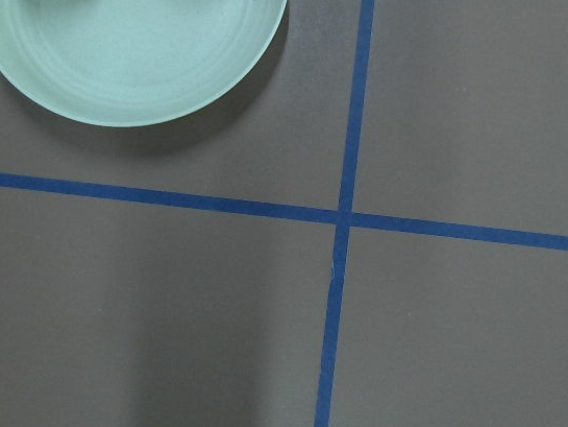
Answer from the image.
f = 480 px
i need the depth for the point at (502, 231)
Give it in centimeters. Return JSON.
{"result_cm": 34.7}

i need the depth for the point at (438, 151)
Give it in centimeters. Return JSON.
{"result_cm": 35.2}

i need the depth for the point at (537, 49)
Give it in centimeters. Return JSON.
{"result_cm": 35.4}

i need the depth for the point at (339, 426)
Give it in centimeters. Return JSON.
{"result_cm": 34.3}

